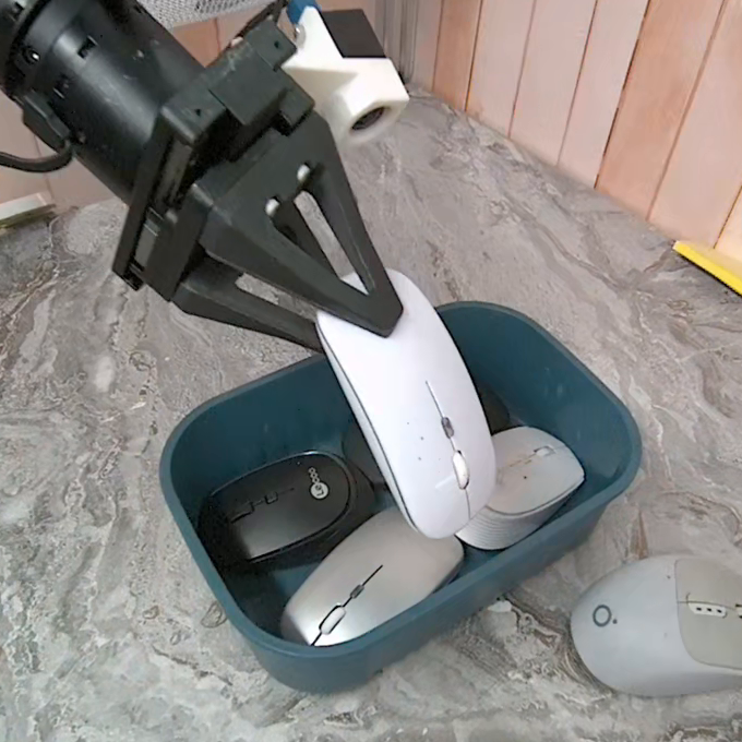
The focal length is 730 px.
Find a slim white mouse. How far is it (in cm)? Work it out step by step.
Location: (422, 426)
Opposite edges: (363, 432), (471, 381)
Size in pixels = √((471 − 363)² + (432 − 381)²) = 119 px
Actual size ≈ 5.0 cm
Distance from the camera = focal length × actual size ÷ size in pixels = 730 × 5.0 ÷ 119 = 30.7 cm
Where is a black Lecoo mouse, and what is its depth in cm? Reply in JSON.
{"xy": [277, 507], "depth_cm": 41.0}
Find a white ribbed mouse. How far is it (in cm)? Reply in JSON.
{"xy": [531, 480], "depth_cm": 43.0}
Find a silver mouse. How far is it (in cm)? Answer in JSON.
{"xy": [368, 584], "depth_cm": 38.5}
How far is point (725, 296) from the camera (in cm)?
61.6
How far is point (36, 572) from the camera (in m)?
0.407
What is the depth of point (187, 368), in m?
0.516
